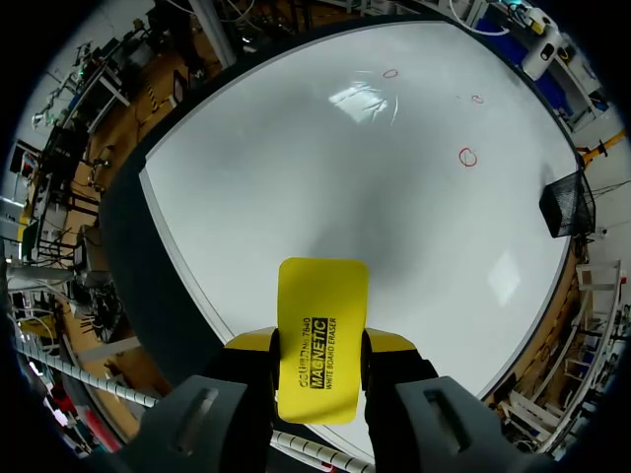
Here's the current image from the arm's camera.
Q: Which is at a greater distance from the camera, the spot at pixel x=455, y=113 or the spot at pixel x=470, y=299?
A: The spot at pixel x=455, y=113.
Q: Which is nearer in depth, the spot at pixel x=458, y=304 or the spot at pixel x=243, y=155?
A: The spot at pixel x=458, y=304.
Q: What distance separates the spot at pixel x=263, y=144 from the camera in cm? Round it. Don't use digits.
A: Twenty-one centimetres.
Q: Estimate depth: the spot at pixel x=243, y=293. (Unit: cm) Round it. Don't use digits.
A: Nineteen centimetres.
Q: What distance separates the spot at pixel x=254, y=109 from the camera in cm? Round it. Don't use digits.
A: Twenty-two centimetres.
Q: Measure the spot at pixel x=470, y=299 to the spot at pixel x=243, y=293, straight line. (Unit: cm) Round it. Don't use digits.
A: Twenty-four centimetres.
